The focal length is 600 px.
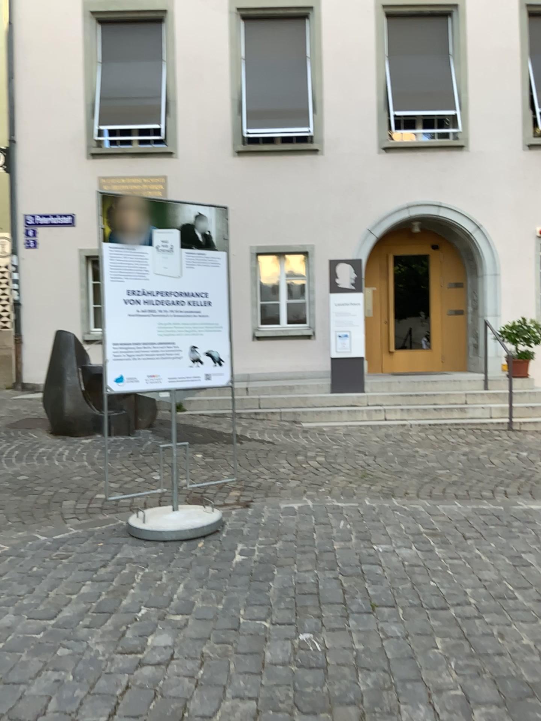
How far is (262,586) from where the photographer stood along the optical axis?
122 inches

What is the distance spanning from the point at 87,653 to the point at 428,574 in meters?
1.80

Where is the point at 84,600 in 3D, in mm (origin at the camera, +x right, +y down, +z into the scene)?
(-887, 1188, 2891)

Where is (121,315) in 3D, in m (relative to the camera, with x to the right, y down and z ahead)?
(-0.97, -0.24, 3.93)

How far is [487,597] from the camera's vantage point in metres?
2.99

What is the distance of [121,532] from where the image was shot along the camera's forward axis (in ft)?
12.7

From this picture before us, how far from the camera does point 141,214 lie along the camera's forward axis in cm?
402

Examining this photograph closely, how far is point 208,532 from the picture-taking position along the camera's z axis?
13.0ft

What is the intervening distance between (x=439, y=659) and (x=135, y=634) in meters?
1.26

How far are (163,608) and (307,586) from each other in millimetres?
741

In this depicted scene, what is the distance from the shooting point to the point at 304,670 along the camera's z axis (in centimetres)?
229

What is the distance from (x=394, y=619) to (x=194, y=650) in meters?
0.91

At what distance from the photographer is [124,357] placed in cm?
393

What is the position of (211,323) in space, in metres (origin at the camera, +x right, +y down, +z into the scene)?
(-0.41, -0.20, 4.25)

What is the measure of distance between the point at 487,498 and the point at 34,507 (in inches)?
139

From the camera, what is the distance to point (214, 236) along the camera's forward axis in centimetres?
424

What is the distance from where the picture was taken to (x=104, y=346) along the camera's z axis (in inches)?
154
